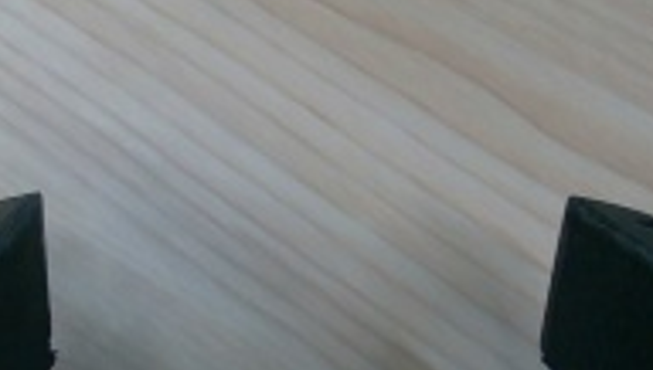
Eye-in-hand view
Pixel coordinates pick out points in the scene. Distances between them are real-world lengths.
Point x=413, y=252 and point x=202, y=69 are 52mm apart.
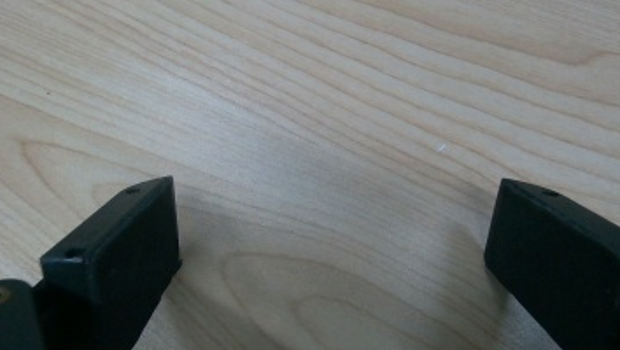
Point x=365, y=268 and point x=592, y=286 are 48mm apart.
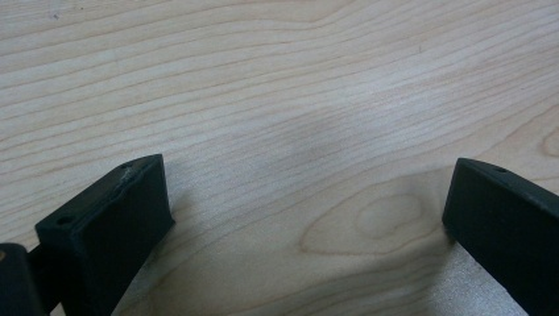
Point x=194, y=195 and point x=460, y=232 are 84mm apart.
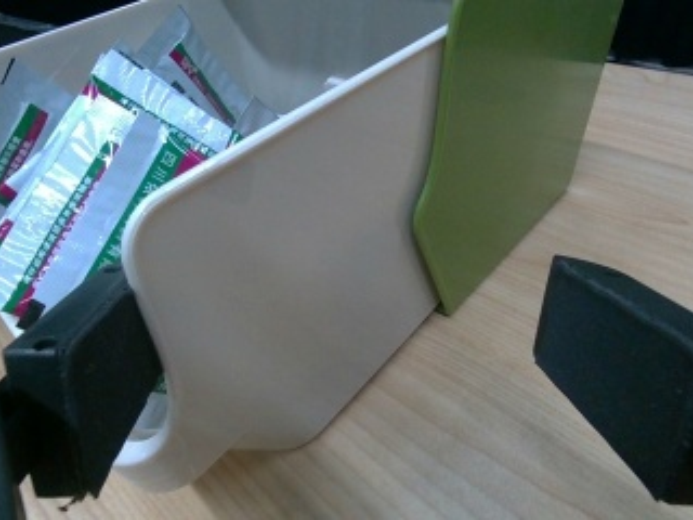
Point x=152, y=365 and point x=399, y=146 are 73mm apart.
